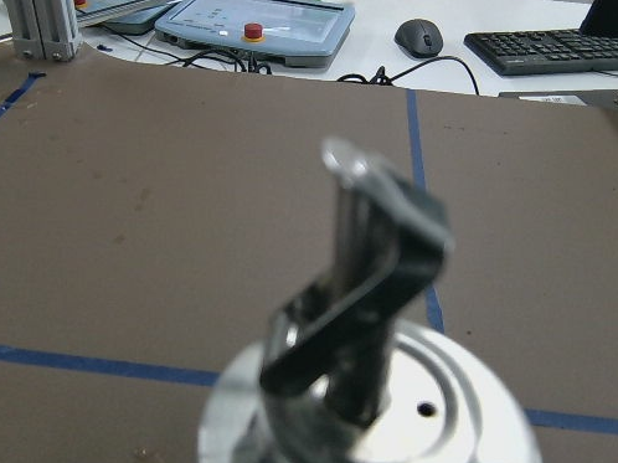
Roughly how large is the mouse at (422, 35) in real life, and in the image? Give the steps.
Real span ≈ 6.8 cm
Edges: (407, 52), (434, 24)
Apparent span = √((434 − 407)² + (52 − 24)²) = 39 px
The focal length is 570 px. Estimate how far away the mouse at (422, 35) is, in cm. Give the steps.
Distance from the camera = focal length × real span ÷ apparent span = 570 × 6.8 ÷ 39 = 99.4 cm
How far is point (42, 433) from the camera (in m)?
0.30
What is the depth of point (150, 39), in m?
0.94
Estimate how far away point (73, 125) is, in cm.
54.0
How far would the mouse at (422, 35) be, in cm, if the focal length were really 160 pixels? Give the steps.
Distance from the camera = focal length × real span ÷ apparent span = 160 × 6.8 ÷ 39 = 27.9 cm
